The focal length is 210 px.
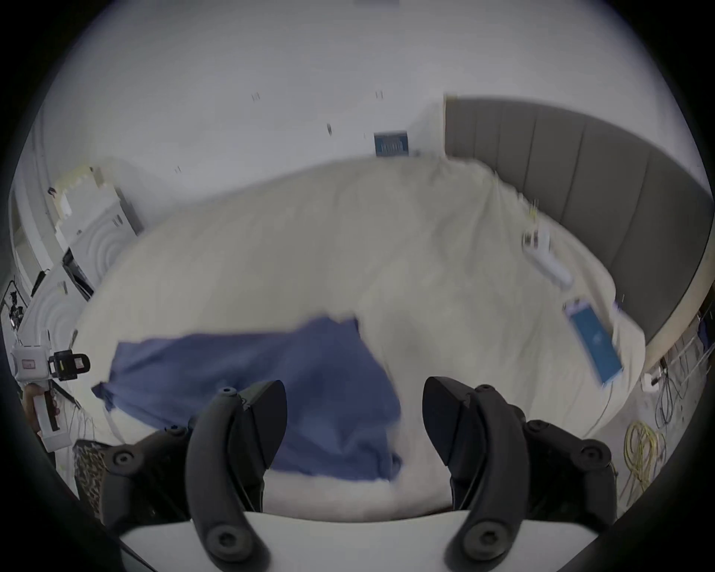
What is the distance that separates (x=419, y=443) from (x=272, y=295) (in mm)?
298

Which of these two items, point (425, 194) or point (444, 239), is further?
point (425, 194)

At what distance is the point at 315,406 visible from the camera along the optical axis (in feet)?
0.65

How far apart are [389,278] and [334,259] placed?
0.355 feet

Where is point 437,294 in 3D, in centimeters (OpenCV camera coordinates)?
(11.4, 1.2, 29.0)

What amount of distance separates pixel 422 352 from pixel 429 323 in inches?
1.70

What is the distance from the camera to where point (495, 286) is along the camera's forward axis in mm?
282

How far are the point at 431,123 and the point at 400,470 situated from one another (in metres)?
1.30

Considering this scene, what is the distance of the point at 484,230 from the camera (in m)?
0.36

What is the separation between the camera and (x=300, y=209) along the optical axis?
1.768 ft

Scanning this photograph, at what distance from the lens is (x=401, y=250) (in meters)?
0.36

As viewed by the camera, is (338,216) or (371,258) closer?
(371,258)

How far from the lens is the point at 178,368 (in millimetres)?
239

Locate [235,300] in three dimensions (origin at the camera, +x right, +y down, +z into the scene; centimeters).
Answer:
(-21.8, 2.5, 33.6)

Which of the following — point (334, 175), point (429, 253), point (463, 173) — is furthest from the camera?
point (334, 175)

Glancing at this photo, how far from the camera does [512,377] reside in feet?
0.63

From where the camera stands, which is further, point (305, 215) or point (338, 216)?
point (305, 215)

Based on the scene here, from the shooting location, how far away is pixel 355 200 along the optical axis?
523mm

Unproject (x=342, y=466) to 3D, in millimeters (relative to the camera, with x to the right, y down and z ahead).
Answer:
(-15, 181, 162)

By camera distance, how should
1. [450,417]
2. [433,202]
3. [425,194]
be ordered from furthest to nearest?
1. [425,194]
2. [433,202]
3. [450,417]

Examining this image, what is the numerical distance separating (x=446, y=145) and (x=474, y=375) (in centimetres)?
104.7

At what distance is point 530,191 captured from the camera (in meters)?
0.40

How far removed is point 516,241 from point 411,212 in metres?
0.23
